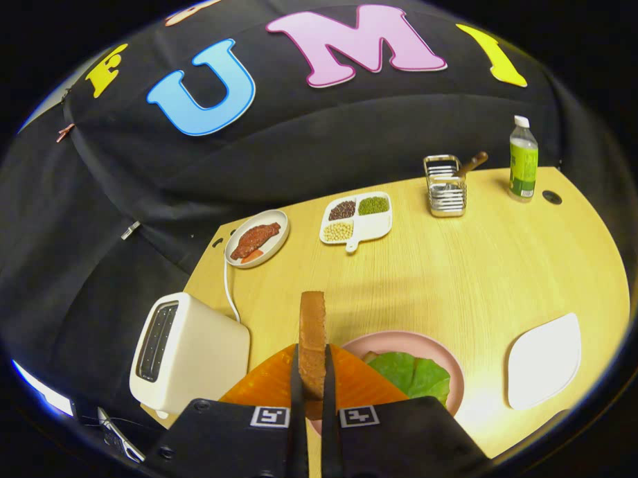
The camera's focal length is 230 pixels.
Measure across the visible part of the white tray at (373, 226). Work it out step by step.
Real size ≈ 16.2 cm
Edges: (319, 229), (392, 217)
Size in pixels = √((392 − 319)² + (229 − 217)²) = 74 px
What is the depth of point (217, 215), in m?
0.806
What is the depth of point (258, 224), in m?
0.643
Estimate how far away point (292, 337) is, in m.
0.355
